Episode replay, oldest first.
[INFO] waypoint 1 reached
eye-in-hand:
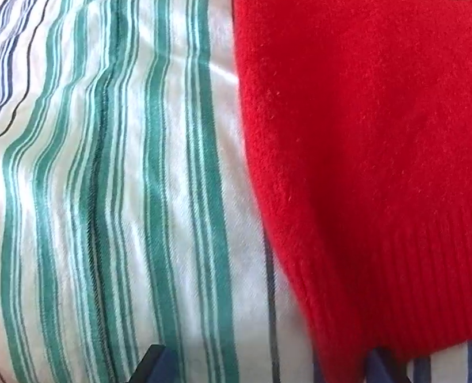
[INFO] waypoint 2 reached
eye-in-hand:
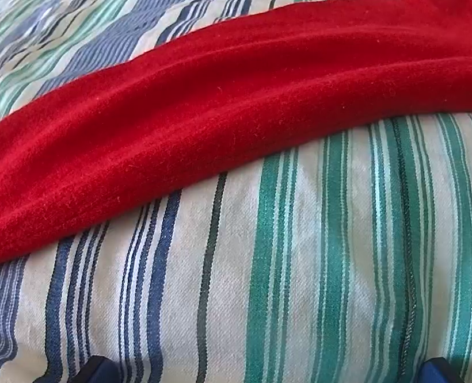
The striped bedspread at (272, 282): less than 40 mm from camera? No
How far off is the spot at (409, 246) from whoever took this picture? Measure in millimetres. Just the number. 95
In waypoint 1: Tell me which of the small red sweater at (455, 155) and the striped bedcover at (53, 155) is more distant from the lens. striped bedcover
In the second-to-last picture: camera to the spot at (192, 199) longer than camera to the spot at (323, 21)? No
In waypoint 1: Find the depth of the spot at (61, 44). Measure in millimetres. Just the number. 177
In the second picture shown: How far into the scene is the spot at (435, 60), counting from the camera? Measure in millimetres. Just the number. 132
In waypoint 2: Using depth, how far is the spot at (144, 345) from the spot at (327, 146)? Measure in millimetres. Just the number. 85
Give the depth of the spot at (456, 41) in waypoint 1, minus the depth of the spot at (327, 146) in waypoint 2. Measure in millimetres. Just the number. 21
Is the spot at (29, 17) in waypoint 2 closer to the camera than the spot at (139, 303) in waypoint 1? No
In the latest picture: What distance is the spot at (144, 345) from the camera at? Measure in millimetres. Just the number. 92
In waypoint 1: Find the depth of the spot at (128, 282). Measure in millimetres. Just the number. 118
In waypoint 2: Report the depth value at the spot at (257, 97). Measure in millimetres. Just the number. 128
